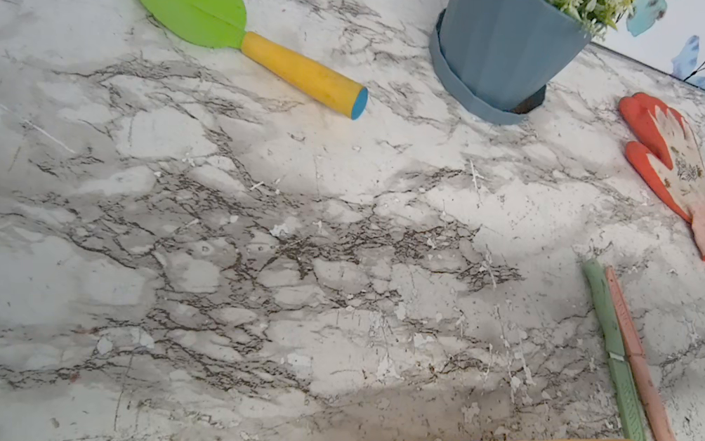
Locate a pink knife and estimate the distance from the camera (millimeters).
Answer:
[643, 372], 377 millimeters

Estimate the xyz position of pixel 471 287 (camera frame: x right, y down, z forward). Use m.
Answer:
(0.097, 0.051, 0.366)

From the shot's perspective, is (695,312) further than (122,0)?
Yes

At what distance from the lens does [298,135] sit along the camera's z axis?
0.38 meters

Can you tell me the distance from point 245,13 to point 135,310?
0.795 feet

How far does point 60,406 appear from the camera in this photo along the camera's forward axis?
0.26m

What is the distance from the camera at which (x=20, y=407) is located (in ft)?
0.82

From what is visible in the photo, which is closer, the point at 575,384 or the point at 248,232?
the point at 248,232

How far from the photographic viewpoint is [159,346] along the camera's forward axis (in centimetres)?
28.1

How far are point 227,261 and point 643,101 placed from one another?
544 millimetres

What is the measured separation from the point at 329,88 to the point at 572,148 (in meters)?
0.29

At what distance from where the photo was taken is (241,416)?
0.904ft

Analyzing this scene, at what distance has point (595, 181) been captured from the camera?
48.9cm

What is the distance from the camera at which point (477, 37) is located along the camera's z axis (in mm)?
420

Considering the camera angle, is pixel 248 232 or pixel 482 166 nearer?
pixel 248 232

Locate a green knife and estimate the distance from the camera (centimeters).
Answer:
(611,343), 38.3 centimeters

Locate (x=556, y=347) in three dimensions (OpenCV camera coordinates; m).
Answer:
(0.170, 0.099, 0.365)

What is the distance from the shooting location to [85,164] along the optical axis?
318 mm

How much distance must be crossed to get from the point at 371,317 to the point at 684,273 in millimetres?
380
